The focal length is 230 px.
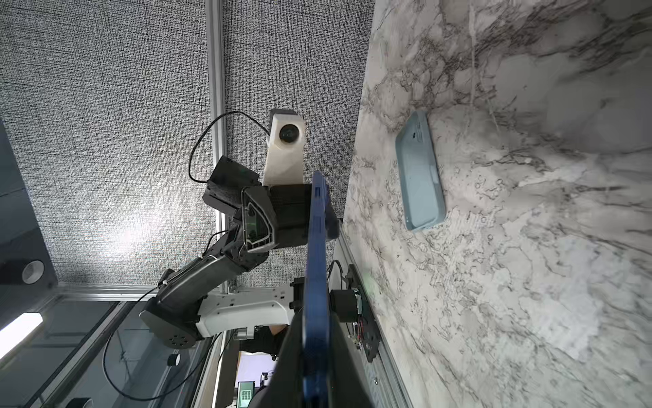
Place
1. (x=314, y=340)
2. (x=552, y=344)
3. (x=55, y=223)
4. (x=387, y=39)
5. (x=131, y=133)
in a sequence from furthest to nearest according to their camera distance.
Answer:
(x=55, y=223) → (x=131, y=133) → (x=387, y=39) → (x=552, y=344) → (x=314, y=340)

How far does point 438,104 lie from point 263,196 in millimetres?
237

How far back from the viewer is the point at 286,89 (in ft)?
2.111

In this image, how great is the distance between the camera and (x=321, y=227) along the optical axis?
0.367 feet

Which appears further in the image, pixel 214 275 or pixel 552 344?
pixel 214 275

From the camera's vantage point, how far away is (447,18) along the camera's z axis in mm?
274

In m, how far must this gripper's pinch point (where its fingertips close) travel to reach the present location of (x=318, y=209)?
0.055

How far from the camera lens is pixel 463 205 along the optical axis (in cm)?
23.3

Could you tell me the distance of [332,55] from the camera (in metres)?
0.626

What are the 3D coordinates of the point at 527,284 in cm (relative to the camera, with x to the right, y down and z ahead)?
(15.6, 6.1, 16.8)

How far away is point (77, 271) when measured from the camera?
76.8cm

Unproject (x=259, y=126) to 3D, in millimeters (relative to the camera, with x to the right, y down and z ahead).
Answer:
(-168, -190, 666)

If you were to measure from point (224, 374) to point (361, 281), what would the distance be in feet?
2.248

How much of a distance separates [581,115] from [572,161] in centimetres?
2.7

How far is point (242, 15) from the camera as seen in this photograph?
1.876 feet

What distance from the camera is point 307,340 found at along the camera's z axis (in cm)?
6.9

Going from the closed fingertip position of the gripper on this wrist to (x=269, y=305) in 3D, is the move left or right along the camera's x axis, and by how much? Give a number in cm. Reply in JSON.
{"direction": "left", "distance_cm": 9.3}

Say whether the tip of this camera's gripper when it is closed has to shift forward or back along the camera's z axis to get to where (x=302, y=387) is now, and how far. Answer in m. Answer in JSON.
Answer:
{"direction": "back", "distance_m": 0.028}

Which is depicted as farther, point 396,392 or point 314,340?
point 396,392

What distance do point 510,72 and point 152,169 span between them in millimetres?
808

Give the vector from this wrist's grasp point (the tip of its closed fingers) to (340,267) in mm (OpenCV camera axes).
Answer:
(70, 148, 586)

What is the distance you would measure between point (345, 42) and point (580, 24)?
56.3cm

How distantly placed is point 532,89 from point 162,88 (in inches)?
29.34

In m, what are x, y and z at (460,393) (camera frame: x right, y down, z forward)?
(0.141, 0.180, 0.222)

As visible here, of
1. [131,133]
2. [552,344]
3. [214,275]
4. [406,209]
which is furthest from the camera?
[131,133]

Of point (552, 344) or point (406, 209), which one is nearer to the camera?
point (552, 344)

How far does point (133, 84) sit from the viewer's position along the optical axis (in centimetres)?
59.8
